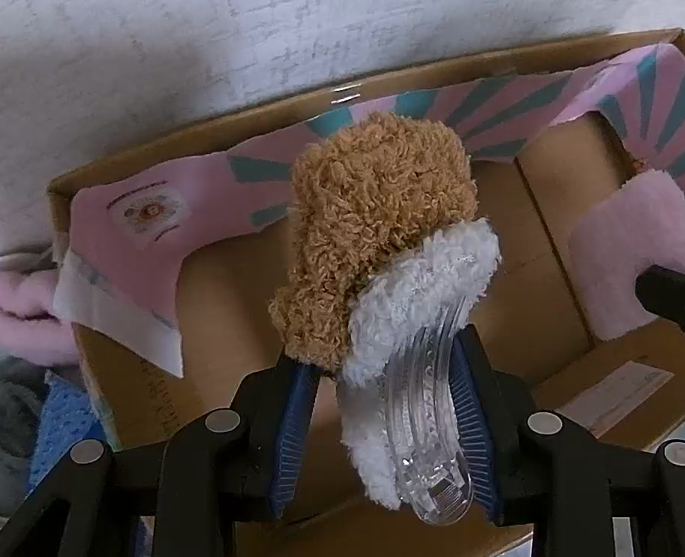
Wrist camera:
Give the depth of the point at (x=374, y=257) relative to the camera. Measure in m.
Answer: 0.100 m.
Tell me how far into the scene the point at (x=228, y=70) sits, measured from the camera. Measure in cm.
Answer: 14.3 cm.
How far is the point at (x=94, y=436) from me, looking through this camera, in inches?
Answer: 7.4 in.
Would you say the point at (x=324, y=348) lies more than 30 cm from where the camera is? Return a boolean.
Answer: False
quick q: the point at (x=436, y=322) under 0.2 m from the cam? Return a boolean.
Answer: True
